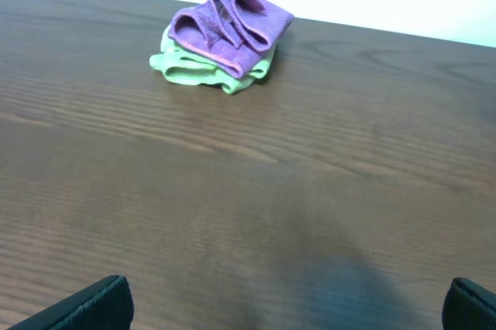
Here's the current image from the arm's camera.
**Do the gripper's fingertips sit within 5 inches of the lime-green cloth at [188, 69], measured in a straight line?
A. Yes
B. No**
B

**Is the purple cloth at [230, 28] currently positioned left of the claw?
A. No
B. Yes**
B

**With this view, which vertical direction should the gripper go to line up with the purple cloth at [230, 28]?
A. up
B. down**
A

